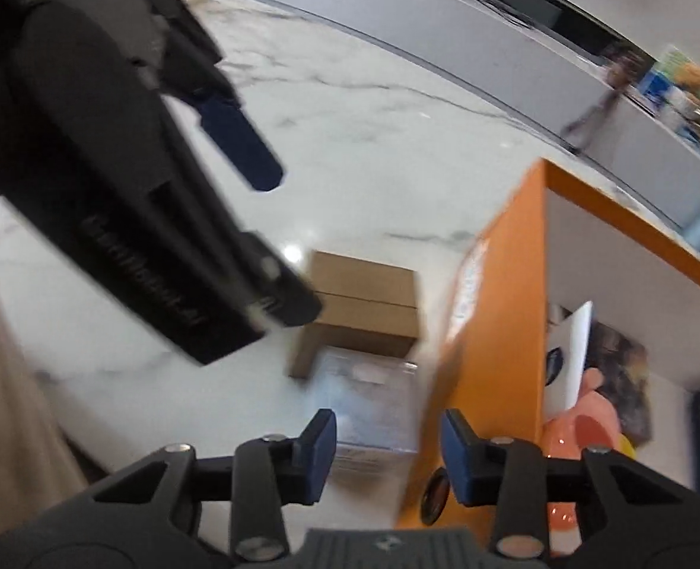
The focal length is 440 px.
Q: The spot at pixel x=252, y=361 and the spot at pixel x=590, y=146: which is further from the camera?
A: The spot at pixel x=590, y=146 is the more distant one.
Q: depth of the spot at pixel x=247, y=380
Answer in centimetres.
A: It's 23.2 centimeters away.
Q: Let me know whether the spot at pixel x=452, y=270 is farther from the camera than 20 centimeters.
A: Yes.
